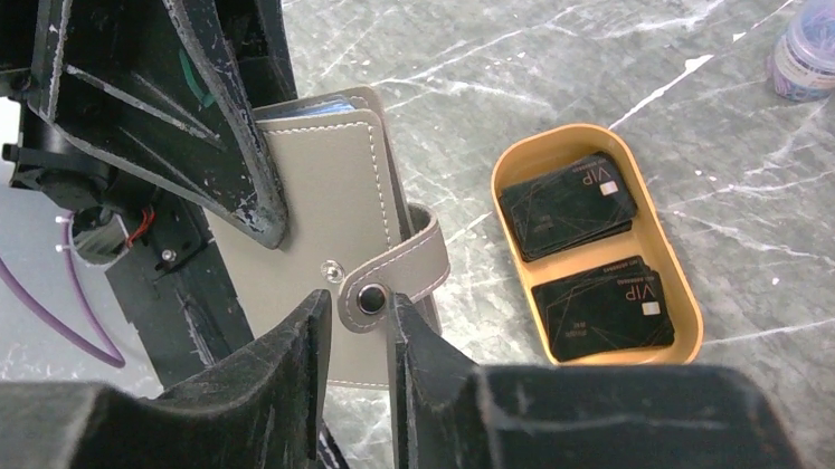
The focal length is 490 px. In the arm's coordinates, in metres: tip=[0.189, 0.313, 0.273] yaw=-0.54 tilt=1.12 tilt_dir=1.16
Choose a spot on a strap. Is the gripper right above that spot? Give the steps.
Strap: pixel (409, 270)
Spot straight below the gripper: (365, 304)
Gap right in the image ≈ 0.014 m
Gap up in the image ≈ 0.010 m
Image right, in the arm's axes = (cos(yaw), sin(yaw)) = (cos(-0.54), sin(-0.54)) = (0.858, -0.514)
Image up, in the arm's axes = (-sin(yaw), cos(yaw)) = (0.514, 0.858)
Move = gap right * image right + gap up * image up = 0.014 * (0.858, -0.514) + 0.010 * (0.514, 0.858) = (0.017, 0.001) m
Goal = tip + move = (0.189, 0.313) + (0.017, 0.001) = (0.206, 0.314) m
Distance to move = sqrt(0.017^2 + 0.001^2) = 0.017 m
Lined up (within 0.02 m)? 0.017 < 0.02, so yes
